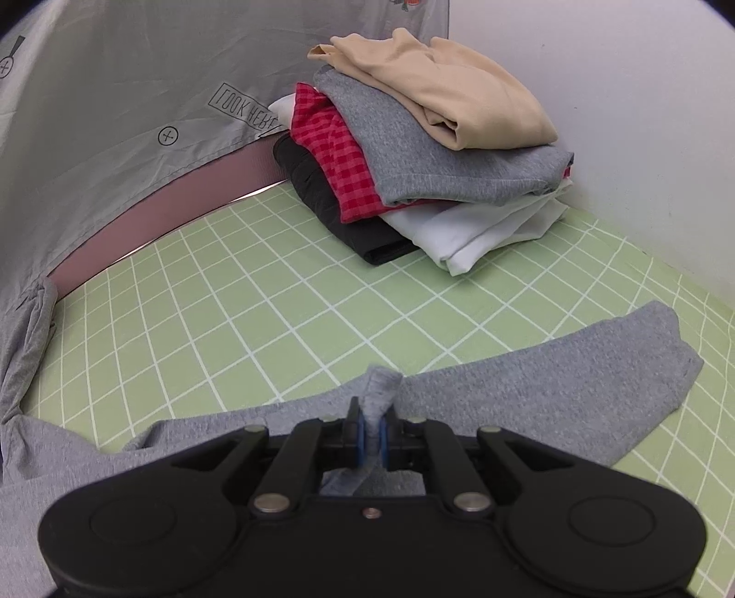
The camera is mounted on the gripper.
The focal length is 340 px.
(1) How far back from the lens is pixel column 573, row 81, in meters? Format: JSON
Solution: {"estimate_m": 0.300}
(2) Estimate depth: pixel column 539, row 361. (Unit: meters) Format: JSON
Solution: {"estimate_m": 0.234}
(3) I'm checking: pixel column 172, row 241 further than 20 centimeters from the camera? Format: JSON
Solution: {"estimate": true}
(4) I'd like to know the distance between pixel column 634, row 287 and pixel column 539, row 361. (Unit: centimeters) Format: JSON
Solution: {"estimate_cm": 18.2}
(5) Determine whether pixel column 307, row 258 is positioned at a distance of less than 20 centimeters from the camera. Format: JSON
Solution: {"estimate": false}
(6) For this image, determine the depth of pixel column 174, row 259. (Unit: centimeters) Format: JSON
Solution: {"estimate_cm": 35.2}
